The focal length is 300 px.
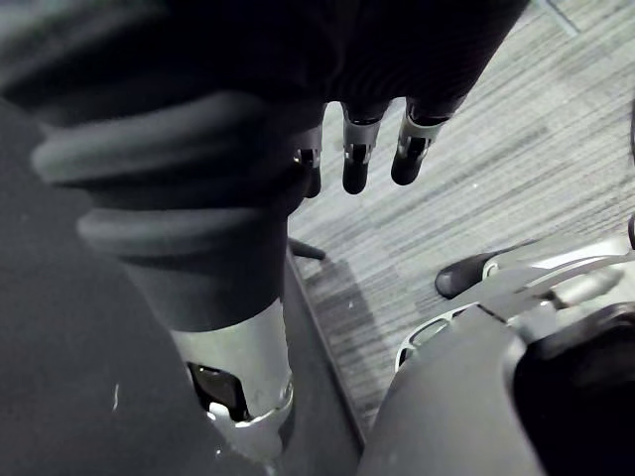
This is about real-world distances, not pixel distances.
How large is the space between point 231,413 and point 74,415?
0.378 ft

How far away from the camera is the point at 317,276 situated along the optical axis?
71.7 cm

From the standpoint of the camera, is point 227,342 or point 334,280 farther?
point 334,280

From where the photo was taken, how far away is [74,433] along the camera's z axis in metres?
0.15

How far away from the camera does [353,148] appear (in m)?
0.16

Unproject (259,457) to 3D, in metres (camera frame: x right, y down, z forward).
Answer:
(-0.019, 0.080, 0.114)

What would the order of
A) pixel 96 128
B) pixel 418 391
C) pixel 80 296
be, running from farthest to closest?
pixel 80 296
pixel 418 391
pixel 96 128

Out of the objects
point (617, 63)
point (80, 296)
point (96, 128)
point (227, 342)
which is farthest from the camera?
point (617, 63)

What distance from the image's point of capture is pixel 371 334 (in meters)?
0.64

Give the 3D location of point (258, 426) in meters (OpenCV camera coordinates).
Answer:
(-0.018, 0.062, 0.105)

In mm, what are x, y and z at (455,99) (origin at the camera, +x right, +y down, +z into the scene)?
(42, -43, 87)

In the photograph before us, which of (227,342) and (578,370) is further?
(578,370)

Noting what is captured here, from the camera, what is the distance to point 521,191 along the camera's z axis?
53.4 centimetres

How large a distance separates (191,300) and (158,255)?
0.051 feet

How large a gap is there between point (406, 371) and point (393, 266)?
0.54 metres

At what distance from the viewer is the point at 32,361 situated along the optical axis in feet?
0.49

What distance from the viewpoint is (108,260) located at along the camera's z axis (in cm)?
21.4

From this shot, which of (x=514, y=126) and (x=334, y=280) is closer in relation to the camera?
(x=514, y=126)

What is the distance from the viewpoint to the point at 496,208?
1.804 ft

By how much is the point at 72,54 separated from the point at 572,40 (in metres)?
0.76

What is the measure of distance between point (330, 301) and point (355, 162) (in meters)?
0.55

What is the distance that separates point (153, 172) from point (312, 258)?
2.128 ft

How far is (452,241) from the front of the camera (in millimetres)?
579
